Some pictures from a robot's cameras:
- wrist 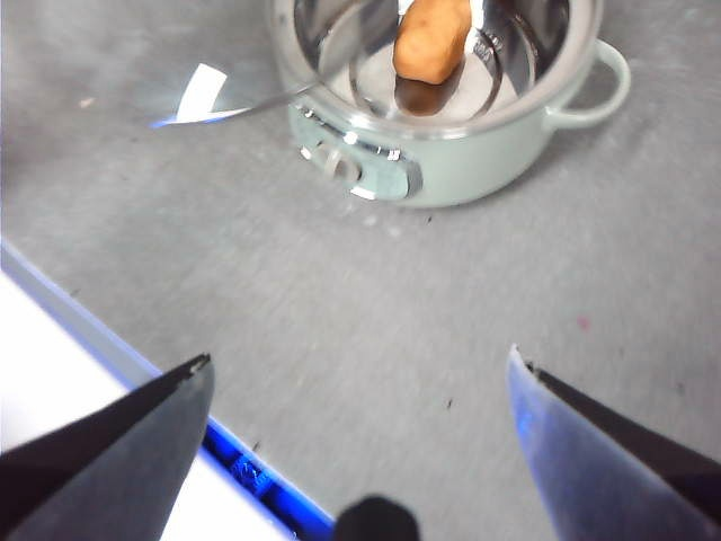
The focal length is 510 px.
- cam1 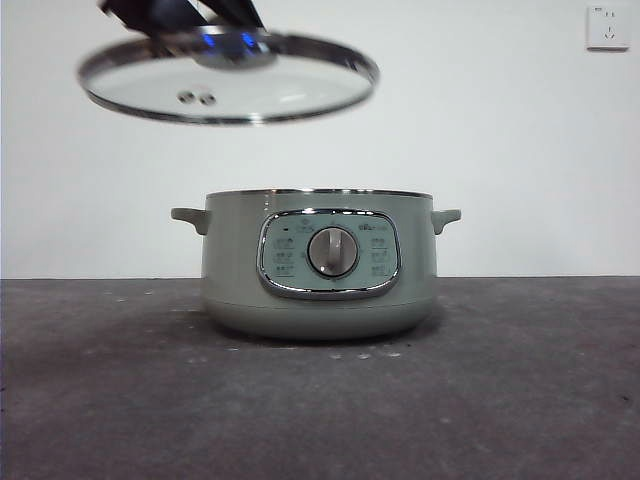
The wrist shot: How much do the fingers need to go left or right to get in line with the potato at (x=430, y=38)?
4.8 cm to the right.

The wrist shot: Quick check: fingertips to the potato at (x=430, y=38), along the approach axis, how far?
33.8 cm.

